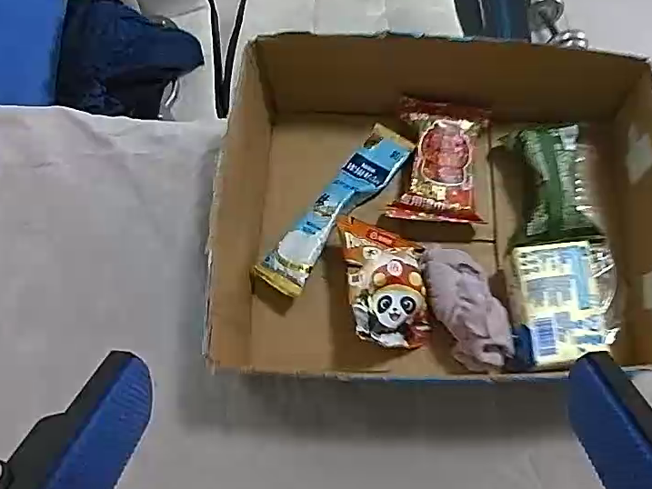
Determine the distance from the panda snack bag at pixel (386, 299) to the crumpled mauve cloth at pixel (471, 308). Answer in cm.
It comes to 6.2cm.
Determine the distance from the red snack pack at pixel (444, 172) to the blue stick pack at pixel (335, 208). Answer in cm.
It comes to 9.6cm.
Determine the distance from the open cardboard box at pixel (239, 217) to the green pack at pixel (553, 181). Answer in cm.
It comes to 24.6cm.
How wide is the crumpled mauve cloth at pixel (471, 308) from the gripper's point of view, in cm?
roughly 4.5cm
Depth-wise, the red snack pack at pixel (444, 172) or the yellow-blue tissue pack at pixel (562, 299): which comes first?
The yellow-blue tissue pack, by the look of it.
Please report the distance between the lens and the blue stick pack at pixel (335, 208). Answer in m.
The blue stick pack at pixel (335, 208) sits about 0.443m away.
